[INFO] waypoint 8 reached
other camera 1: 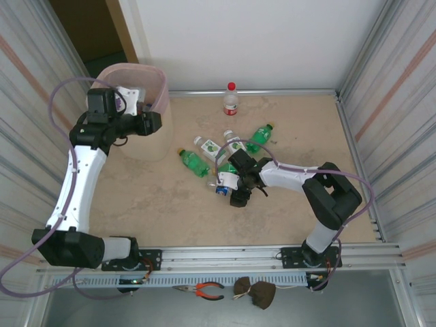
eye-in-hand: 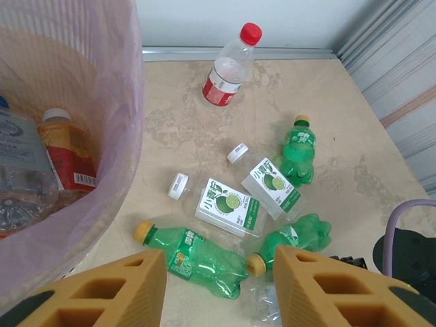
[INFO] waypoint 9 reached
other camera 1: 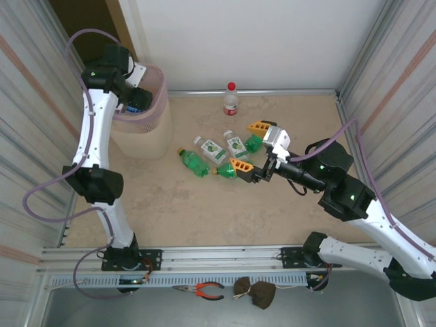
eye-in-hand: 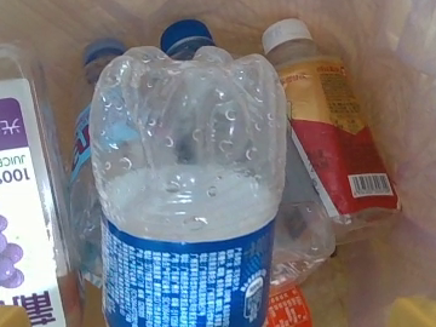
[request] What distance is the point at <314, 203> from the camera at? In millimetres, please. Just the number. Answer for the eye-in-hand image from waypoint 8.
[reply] 527
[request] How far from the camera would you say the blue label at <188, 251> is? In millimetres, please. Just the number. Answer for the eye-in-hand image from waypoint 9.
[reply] 129
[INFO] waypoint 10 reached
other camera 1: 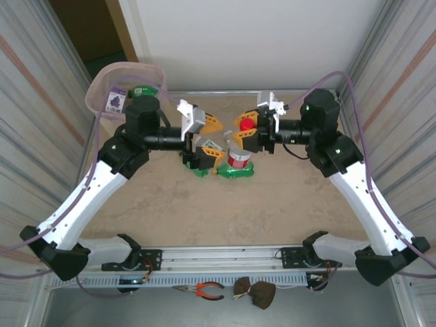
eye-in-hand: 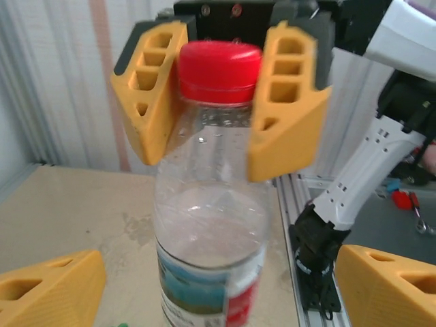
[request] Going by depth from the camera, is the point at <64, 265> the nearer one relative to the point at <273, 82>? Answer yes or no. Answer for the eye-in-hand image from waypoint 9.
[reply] no
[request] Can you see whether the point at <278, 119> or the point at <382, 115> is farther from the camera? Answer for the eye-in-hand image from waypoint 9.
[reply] point at <382, 115>
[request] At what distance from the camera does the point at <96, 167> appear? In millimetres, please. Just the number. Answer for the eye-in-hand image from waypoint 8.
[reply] 283
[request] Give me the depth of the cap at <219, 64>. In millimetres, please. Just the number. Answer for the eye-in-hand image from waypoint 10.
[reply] 93
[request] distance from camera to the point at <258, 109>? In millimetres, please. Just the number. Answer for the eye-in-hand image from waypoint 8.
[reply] 586
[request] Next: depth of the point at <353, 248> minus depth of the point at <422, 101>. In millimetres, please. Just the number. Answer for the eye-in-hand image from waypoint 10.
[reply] -273
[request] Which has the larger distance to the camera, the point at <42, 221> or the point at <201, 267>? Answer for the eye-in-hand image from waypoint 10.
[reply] point at <42, 221>
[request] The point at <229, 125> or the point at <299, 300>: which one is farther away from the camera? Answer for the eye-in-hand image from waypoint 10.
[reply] point at <299, 300>
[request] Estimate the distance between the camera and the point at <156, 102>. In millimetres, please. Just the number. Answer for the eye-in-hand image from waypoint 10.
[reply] 100
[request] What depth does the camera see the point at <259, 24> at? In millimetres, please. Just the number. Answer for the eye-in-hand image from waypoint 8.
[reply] 691
